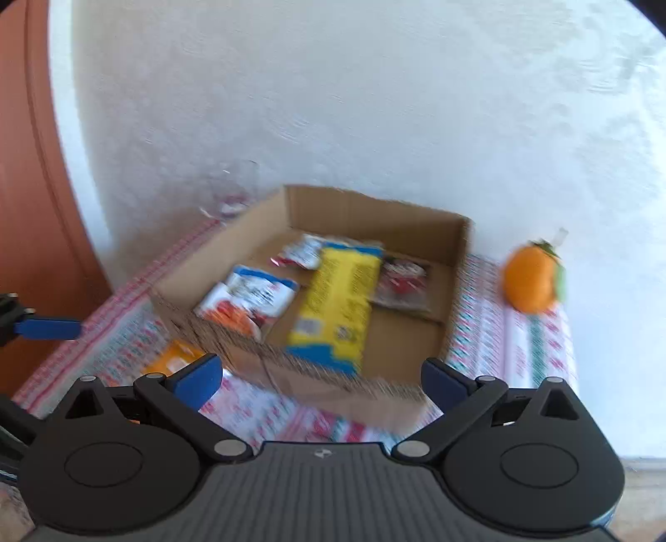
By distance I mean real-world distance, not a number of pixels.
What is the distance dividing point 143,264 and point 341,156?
2.303 feet

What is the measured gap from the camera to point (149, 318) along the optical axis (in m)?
0.321

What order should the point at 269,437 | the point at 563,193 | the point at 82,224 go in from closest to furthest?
the point at 269,437 < the point at 563,193 < the point at 82,224

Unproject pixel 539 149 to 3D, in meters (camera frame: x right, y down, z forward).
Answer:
(0.265, -0.167, 0.282)

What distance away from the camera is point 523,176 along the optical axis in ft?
1.025

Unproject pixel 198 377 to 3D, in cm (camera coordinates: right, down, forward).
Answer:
(-4.6, 3.4, 10.4)

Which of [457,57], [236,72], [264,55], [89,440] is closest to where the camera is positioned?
[89,440]

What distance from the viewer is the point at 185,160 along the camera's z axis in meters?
0.520

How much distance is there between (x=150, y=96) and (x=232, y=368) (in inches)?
21.85

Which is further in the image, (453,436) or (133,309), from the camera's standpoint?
(133,309)

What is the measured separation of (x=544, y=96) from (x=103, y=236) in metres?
1.100

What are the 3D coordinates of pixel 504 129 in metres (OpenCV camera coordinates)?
(0.218, -0.188, 0.291)

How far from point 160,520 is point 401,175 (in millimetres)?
421

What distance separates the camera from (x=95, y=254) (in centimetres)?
77.1

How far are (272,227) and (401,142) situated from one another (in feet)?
0.679

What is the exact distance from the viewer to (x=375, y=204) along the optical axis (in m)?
0.375

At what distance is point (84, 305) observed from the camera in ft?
2.480

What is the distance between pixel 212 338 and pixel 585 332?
1.808 ft

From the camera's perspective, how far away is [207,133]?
46.5 centimetres

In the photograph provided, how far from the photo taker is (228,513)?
3.8cm

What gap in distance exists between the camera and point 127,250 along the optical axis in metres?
0.813

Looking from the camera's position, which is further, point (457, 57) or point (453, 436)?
point (457, 57)

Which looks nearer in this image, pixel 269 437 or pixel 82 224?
pixel 269 437
